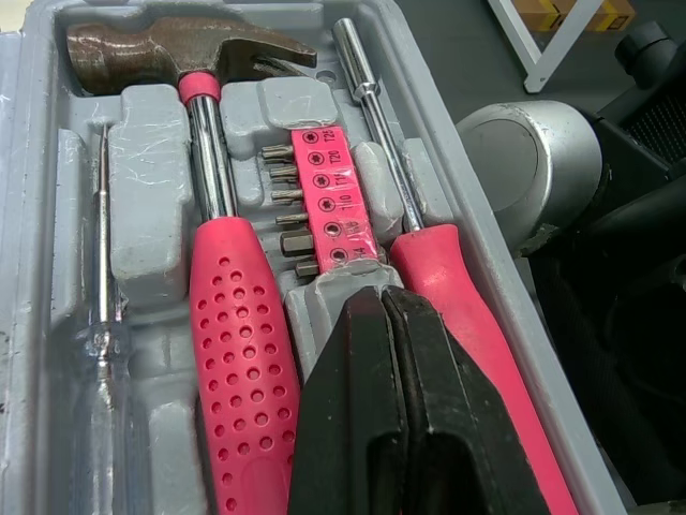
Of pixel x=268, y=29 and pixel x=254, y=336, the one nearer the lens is pixel x=254, y=336.
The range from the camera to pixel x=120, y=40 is 126 mm.
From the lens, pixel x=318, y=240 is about 108 mm away.
